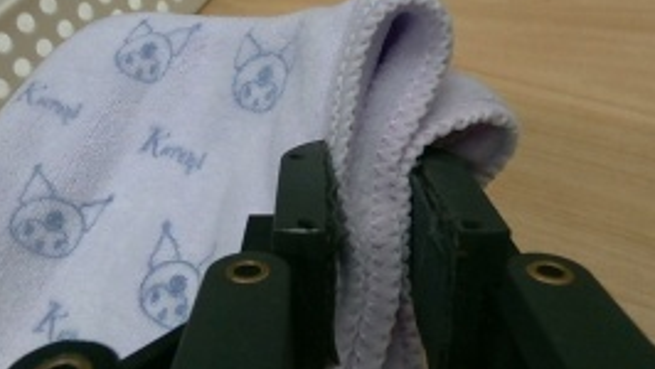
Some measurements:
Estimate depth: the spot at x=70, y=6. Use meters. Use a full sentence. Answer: The camera sees the spot at x=70, y=6 at a depth of 0.261 meters.
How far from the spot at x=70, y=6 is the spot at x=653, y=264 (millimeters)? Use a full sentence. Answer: Taking depth into account, the spot at x=653, y=264 and the spot at x=70, y=6 are 276 millimeters apart.
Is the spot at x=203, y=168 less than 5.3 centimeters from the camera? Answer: Nope
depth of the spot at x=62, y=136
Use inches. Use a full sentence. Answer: From where the picture was taken, the spot at x=62, y=136 is about 5.8 inches away.
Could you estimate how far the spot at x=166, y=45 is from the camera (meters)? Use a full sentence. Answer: Seen from the camera, the spot at x=166, y=45 lies at a depth of 0.159 meters.
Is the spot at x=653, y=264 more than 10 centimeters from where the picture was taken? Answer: Yep
